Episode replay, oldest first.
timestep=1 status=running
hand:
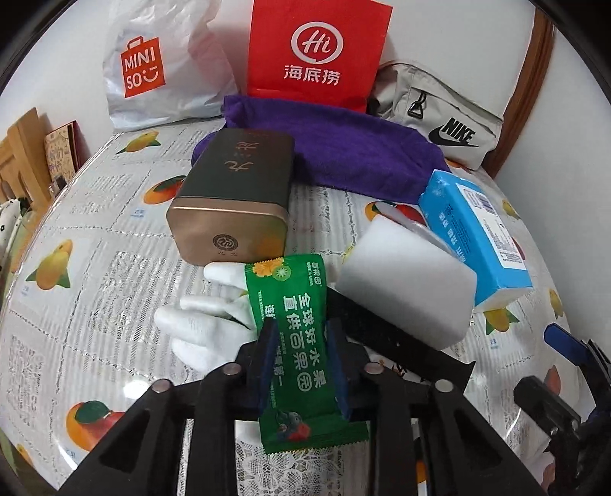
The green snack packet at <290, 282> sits thirteen centimetres from the camera.
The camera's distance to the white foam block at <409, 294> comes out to eleven centimetres.
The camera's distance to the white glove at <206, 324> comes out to thirteen centimetres.
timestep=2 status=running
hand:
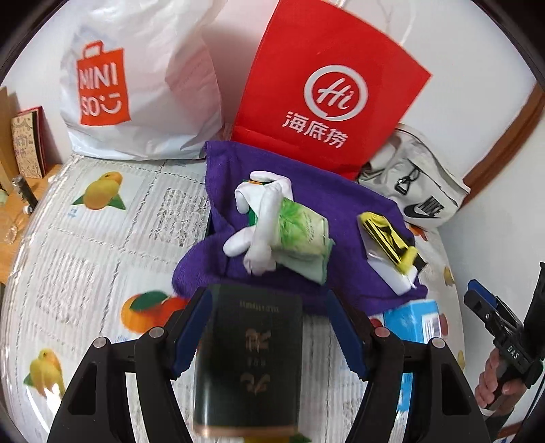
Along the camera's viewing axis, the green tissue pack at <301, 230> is twenty-two centimetres out.
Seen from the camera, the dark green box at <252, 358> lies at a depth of thirteen centimetres.
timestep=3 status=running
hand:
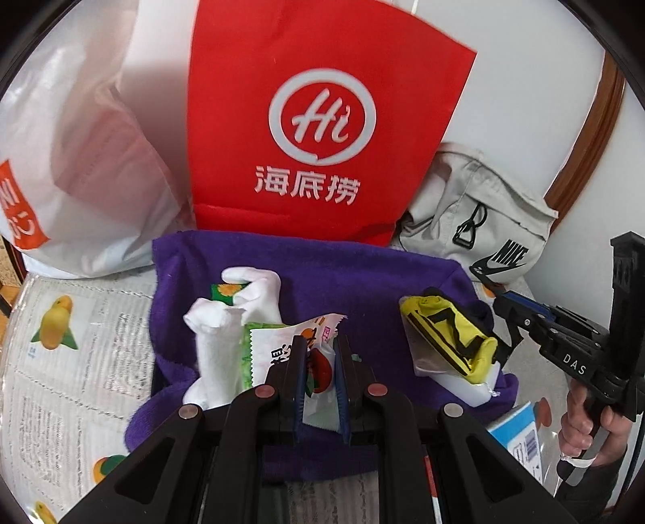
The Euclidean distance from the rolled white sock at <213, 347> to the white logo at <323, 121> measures eighteen centimetres.
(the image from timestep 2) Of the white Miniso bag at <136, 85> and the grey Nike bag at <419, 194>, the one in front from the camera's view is the white Miniso bag.
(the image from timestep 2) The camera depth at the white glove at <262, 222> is nineteen centimetres.
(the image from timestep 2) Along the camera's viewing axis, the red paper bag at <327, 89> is twenty-one centimetres out.
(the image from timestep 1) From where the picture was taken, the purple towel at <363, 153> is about thirty-two centimetres away.
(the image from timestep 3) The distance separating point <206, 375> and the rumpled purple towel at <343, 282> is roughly eighteen centimetres.
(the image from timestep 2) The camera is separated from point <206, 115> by twenty-three centimetres.
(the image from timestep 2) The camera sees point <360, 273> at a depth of twenty-eight centimetres.
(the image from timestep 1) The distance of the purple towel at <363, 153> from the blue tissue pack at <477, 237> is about twenty-two centimetres.
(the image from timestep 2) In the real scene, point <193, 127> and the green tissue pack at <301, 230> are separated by eighteen centimetres, point to point.
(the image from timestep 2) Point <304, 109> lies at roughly twenty-four centimetres from the camera.
